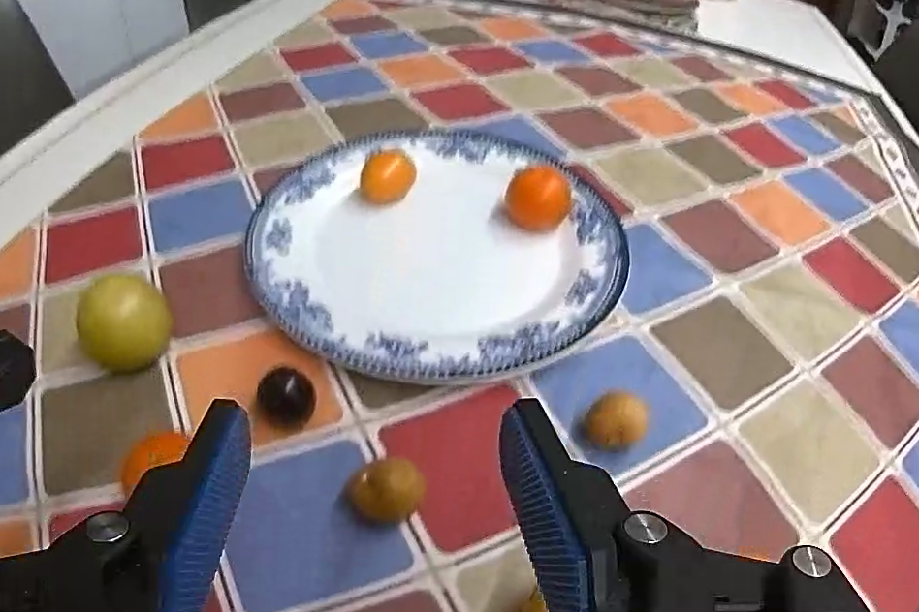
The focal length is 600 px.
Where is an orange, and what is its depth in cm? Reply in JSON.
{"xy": [540, 191], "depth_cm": 33.5}
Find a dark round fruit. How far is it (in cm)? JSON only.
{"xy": [287, 396], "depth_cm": 24.6}
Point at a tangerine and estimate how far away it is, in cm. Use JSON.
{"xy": [158, 448], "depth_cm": 21.0}
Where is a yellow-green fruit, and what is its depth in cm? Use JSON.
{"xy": [120, 318], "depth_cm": 26.0}
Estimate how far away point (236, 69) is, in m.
0.564
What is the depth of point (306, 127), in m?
0.463
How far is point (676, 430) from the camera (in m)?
0.242
